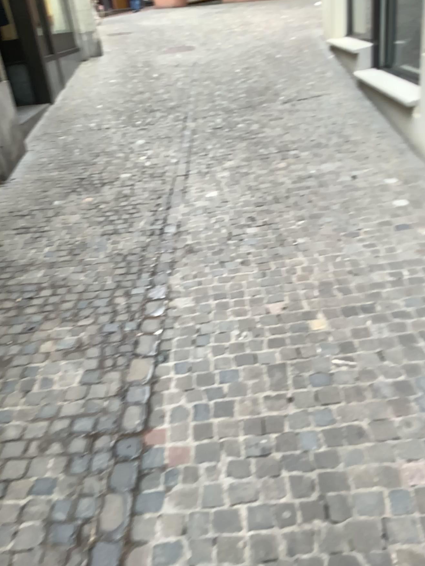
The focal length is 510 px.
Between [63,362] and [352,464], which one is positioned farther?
[63,362]

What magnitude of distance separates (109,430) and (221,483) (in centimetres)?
57

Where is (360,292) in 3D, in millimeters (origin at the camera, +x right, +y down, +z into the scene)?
(814, 51, 2824)

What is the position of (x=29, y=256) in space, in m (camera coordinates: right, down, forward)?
(-1.40, -0.21, 3.90)

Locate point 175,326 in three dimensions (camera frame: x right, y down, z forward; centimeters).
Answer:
(-20, 24, 282)

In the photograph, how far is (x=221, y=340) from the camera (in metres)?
2.64

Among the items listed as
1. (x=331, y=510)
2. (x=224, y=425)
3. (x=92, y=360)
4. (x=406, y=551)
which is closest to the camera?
(x=406, y=551)

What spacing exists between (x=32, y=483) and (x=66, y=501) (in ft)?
0.60

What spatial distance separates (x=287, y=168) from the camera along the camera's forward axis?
16.0 ft

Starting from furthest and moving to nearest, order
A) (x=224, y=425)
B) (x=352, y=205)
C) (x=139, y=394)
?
(x=352, y=205) → (x=139, y=394) → (x=224, y=425)

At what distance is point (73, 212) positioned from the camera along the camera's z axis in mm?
4586

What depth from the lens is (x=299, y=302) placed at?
2.84 m

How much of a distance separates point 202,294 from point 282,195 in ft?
5.24

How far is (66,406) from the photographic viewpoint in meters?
2.36

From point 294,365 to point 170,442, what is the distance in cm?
68

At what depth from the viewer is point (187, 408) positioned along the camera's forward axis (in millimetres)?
2236

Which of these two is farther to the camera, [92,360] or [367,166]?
[367,166]

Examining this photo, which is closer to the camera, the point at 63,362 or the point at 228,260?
the point at 63,362

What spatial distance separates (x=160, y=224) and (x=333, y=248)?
1.46m

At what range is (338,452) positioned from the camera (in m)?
1.91

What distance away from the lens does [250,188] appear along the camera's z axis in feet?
14.9

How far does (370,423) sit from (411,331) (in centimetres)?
63

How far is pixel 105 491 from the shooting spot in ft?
6.30
